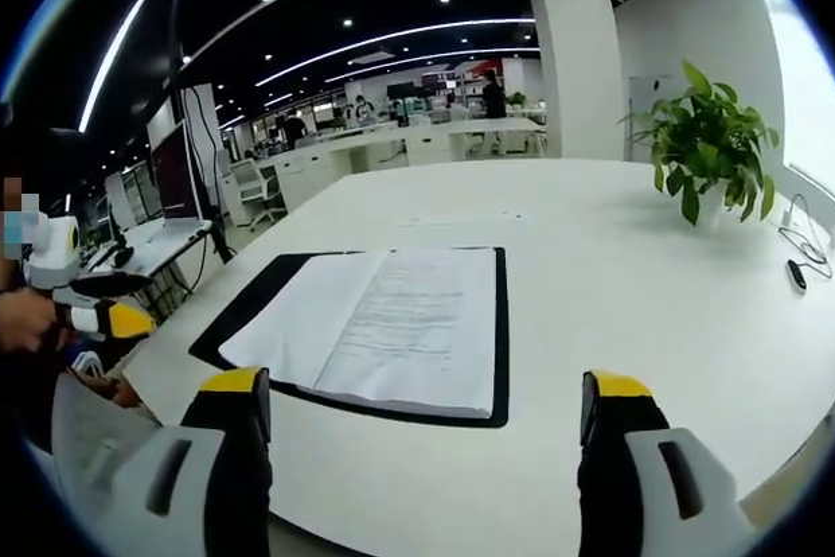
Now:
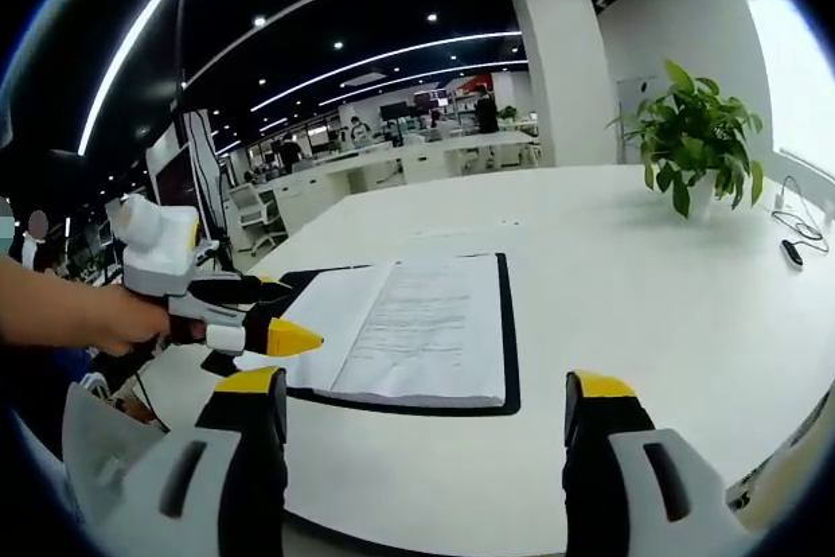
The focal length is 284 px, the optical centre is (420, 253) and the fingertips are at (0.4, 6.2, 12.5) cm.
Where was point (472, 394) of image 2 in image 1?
[458, 404]
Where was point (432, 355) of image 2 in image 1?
[419, 357]
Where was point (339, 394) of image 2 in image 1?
[322, 393]
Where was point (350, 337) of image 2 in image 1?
[336, 330]
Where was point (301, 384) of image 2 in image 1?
[285, 378]
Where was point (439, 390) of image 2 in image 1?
[423, 397]
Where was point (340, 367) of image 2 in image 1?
[324, 364]
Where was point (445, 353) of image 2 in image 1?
[433, 355]
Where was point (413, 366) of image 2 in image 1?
[398, 368]
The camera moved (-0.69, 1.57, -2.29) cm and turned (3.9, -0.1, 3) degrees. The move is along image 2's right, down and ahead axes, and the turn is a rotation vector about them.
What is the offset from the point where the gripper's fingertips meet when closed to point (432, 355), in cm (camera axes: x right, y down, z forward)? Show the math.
In image 1: (419, 357)
Lens distortion: small
Corrected for the turn = (419, 357) rotated by (-3.9, 0.1, -3) degrees = (426, 379)
Shift in y = 379 − 355 = 24 px
Pixels from centre = 379 − 253 = 126 px
Depth = (focal length × move down − pixels from centre × move ahead) ÷ shift = (284 × 1.57 − 126 × (-2.29)) ÷ 24 = (445.88 − (-288.54)) ÷ 24 = 734.42 ÷ 24 = 30.6 cm
Right of the camera ≈ 1.3 cm
Down from the camera ≈ 11.6 cm
Offset = (right, down, depth) − fingertips = (1.3, 11.6, 30.6) − (0.4, 6.2, 12.5) = (0.9, 5.4, 18.1) cm
Would the fingertips close on that exact spot? no
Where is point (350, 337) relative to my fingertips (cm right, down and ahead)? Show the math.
In image 1: (336, 330)
Lens distortion: small
Corrected for the turn = (336, 330) rotated by (-3.9, 0.1, -3) degrees = (339, 356)
Shift in y = 356 − 337 = 19 px
Pixels from centre = 356 − 253 = 103 px
Depth = (focal length × move down − pixels from centre × move ahead) ÷ shift = (284 × 1.57 − 103 × (-2.29)) ÷ 19 = (445.88 − (-235.87)) ÷ 19 = 681.75 ÷ 19 = 35.9 cm
Right of the camera ≈ -9.3 cm
Down from the camera ≈ 11.2 cm
Offset = (right, down, depth) − fingertips = (-9.3, 11.2, 35.9) − (0.4, 6.2, 12.5) = (-9.7, 5.0, 23.4) cm
Would the fingertips close on that exact spot? no
